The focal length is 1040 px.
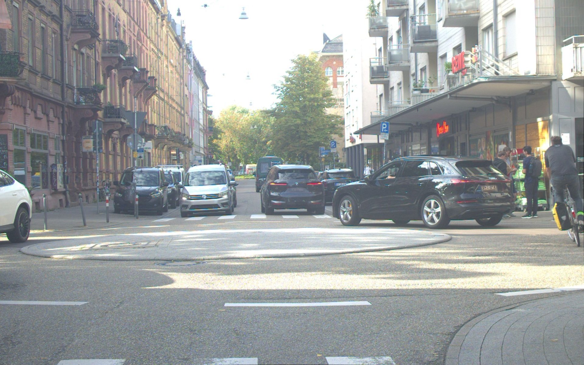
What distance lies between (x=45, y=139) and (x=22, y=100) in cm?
467

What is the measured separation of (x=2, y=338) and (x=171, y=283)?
4060 mm

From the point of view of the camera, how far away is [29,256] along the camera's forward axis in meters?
17.5

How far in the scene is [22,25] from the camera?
34156mm

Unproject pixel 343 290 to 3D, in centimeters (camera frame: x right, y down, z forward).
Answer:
(63, 130, 1223)

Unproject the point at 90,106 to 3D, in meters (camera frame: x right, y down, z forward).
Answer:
(-9.05, -3.24, 47.32)

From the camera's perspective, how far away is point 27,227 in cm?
2138

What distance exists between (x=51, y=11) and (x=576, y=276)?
31.8 meters

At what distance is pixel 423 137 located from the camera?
53.7 m

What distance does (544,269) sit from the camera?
44.9 ft

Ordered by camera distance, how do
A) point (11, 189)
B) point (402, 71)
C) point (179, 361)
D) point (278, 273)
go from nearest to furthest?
point (179, 361), point (278, 273), point (11, 189), point (402, 71)

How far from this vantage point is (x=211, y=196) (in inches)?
1406

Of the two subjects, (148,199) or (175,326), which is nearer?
(175,326)

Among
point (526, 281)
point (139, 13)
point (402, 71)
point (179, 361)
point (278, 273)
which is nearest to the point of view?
point (179, 361)

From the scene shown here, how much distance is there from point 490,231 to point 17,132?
19035 mm

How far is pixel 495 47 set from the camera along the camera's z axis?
3447 cm

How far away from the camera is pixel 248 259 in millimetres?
15728

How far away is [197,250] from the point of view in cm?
1684

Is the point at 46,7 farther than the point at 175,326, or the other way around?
the point at 46,7

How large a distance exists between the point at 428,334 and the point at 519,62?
22.9 m

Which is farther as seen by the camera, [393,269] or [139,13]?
[139,13]

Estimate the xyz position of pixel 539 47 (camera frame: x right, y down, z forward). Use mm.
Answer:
(6820, -3555, 28478)

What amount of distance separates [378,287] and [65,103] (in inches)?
1310
